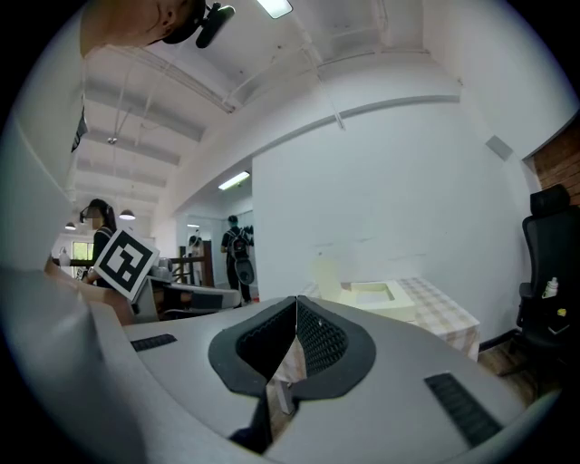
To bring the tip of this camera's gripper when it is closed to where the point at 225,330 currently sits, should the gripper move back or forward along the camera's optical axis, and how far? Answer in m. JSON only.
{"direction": "back", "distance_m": 0.055}

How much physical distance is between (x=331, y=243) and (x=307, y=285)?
13.83 inches

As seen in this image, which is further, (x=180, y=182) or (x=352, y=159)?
(x=180, y=182)

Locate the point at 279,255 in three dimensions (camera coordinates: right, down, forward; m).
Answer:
(-0.117, 0.218, 1.171)

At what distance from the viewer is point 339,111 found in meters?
0.934

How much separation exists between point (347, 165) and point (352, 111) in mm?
538

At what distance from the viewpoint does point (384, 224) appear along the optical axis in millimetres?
795

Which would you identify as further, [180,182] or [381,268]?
[180,182]

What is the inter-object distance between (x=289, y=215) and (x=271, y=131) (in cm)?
95.2

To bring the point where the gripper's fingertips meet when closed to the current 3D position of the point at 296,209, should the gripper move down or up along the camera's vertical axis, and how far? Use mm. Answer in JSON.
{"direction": "up", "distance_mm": 220}

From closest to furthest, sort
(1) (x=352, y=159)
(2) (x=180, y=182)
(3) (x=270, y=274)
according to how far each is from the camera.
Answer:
(1) (x=352, y=159) < (3) (x=270, y=274) < (2) (x=180, y=182)

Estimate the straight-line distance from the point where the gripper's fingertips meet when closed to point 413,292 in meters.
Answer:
0.761

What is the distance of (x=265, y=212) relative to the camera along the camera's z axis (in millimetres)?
1280

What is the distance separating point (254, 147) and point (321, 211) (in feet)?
3.554

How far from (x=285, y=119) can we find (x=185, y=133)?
2432 mm

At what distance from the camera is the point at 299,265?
1070 millimetres

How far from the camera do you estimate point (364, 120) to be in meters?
0.871

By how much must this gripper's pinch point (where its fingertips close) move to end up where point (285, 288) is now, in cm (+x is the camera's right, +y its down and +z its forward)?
(-6.2, 45.0, 101.3)

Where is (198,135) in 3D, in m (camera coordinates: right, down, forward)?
(-2.045, -2.057, 2.279)

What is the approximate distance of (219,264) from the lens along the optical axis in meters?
3.947

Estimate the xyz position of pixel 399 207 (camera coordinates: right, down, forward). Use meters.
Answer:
(0.686, -0.143, 0.752)

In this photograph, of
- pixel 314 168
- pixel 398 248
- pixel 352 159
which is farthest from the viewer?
pixel 314 168

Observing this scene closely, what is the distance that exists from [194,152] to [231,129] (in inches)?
55.68

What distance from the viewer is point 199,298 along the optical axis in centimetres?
14.3

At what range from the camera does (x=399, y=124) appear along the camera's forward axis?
73.7 centimetres

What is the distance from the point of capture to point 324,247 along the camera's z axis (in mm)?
983

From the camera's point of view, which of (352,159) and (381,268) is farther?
(352,159)
